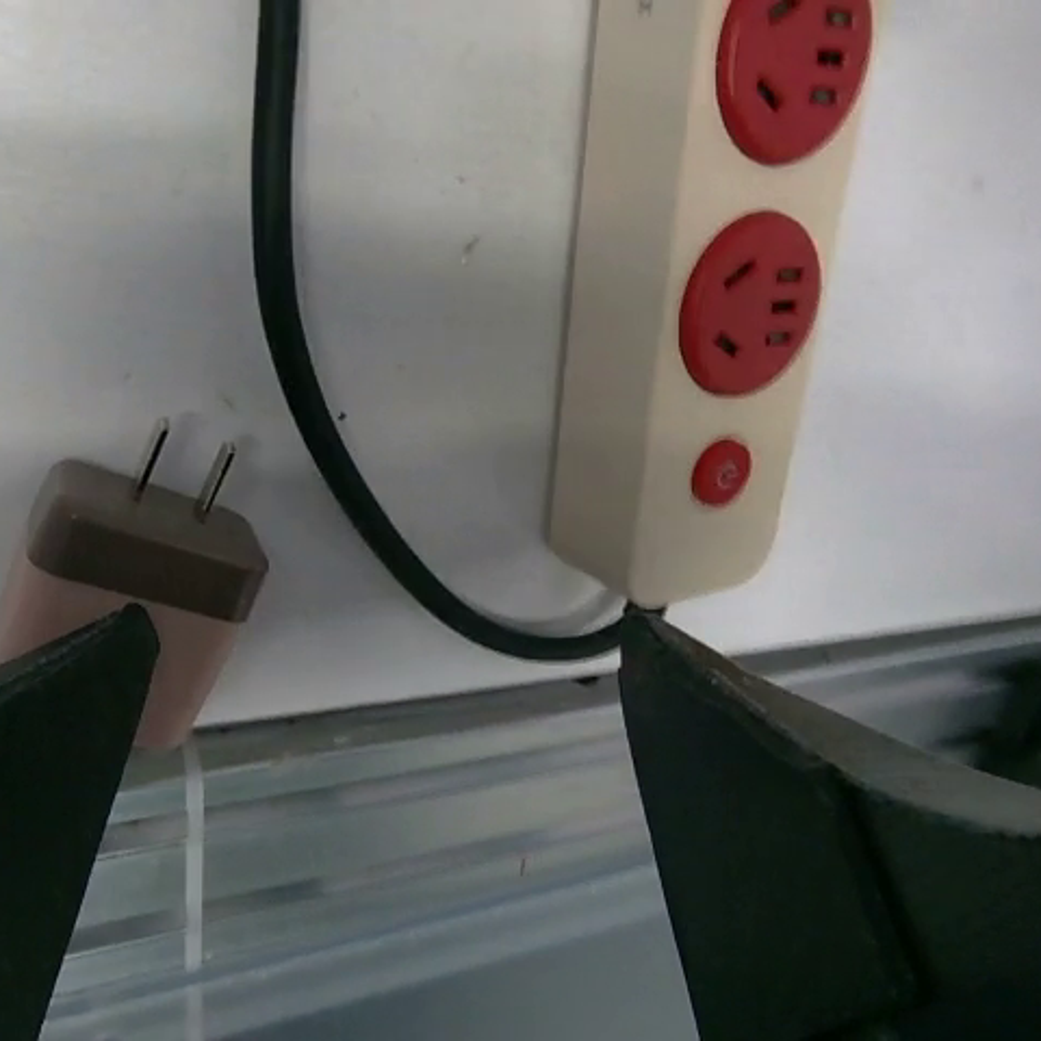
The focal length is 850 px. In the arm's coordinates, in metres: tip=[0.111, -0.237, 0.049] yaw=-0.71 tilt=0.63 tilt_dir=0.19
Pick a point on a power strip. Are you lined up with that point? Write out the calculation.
Power strip: pixel (725, 98)
Spot straight below the gripper: (301, 535)
Error right in the picture ≈ 0.070 m
Error up in the picture ≈ 0.085 m
Picture right, in the arm's axes = (cos(yaw), sin(yaw)) = (cos(-0.71), sin(-0.71)) = (0.758, -0.652)
Picture up, in the arm's axes = (-sin(yaw), cos(yaw)) = (0.652, 0.758)
Move = error right × picture right + error up × picture up = 0.070 × (0.758, -0.652) + 0.085 × (0.652, 0.758) = (0.108, 0.019) m
Goal = tip + move = (0.111, -0.237) + (0.108, 0.019) = (0.219, -0.218) m
Length of the move = √(0.108² + 0.019²) = 0.110 m
Lined up (within 0.02 m)? 0.110 ≥ 0.02, so no
